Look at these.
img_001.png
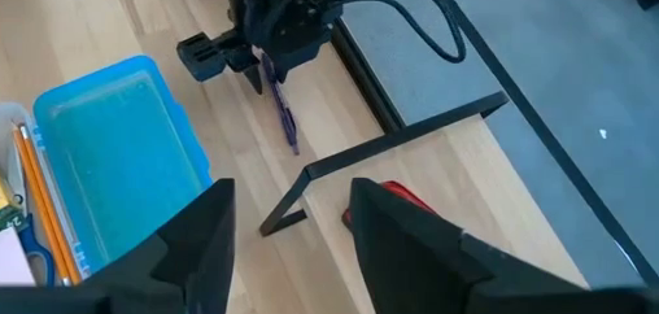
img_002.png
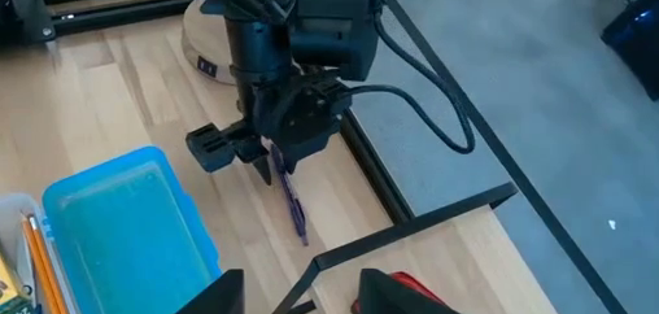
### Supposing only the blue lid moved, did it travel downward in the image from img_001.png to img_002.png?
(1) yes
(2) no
(1)

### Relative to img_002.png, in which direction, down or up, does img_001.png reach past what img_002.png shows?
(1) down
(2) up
(1)

